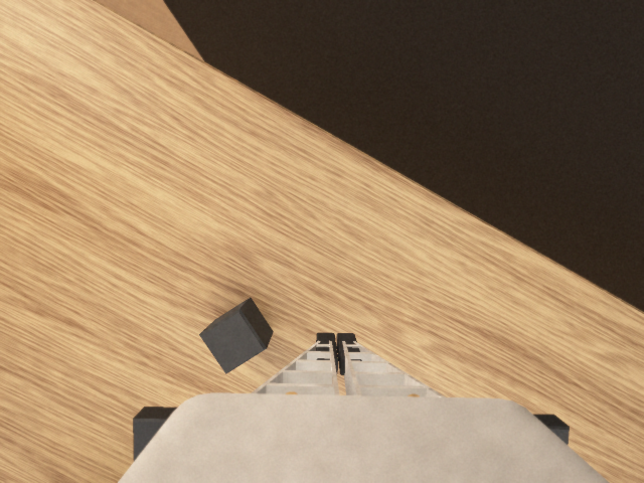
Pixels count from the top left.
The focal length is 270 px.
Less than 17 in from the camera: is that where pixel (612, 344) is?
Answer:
yes
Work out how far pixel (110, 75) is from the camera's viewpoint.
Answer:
approx. 19.1 cm
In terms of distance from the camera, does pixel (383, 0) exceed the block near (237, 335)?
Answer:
yes
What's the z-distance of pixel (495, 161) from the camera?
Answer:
approx. 45.0 cm
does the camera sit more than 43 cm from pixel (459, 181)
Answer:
yes
